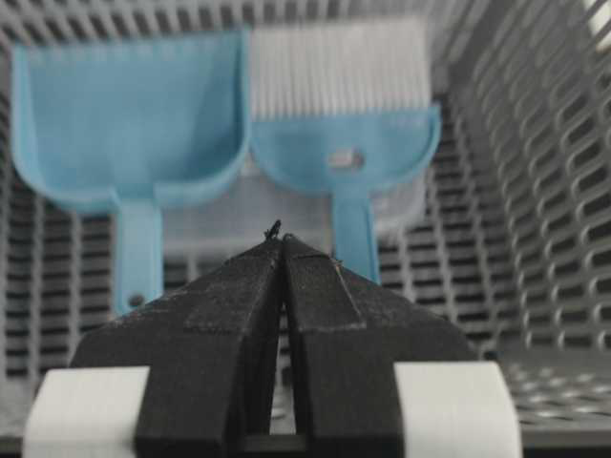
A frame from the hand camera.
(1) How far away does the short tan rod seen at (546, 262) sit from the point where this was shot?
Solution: I don't see any short tan rod in this image.
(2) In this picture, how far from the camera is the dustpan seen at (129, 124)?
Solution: I'd estimate 40.3 cm.
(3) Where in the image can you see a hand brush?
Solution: (348, 153)
